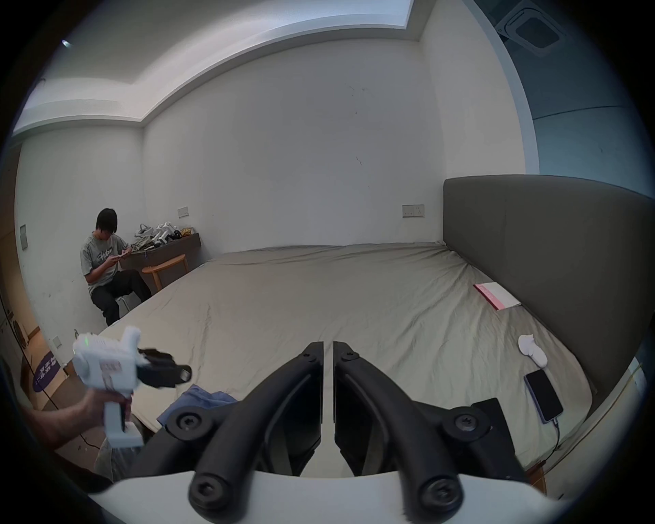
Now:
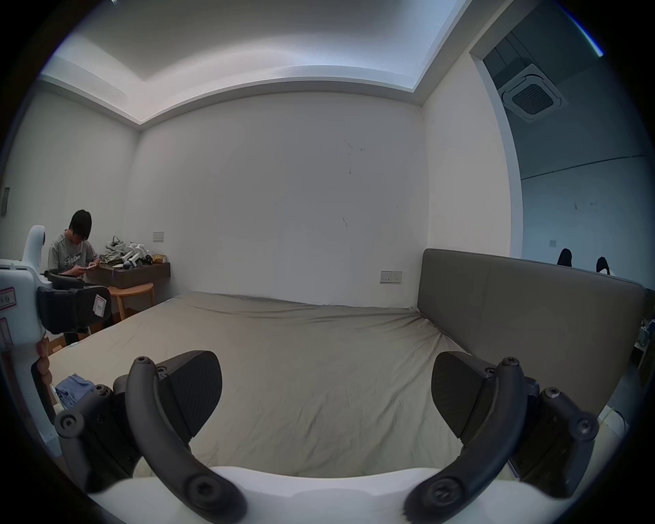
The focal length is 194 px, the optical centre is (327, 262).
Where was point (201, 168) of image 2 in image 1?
[211, 140]
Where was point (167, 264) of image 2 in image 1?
[196, 235]
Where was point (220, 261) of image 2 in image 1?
[244, 219]
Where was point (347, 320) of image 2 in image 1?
[371, 255]
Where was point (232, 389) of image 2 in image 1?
[258, 322]
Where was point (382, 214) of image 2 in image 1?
[395, 148]
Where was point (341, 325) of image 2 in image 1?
[366, 260]
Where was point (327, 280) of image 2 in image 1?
[349, 220]
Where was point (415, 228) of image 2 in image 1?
[431, 159]
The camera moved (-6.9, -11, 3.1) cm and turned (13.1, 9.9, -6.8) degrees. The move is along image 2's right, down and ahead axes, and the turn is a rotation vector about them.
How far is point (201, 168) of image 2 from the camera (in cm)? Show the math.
In image 1: (211, 140)
Lens distortion: too large to triangulate
Depth ≈ 135.7 cm
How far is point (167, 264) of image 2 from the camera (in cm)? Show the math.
In image 1: (196, 235)
Lens distortion: too large to triangulate
Depth ≈ 141.0 cm
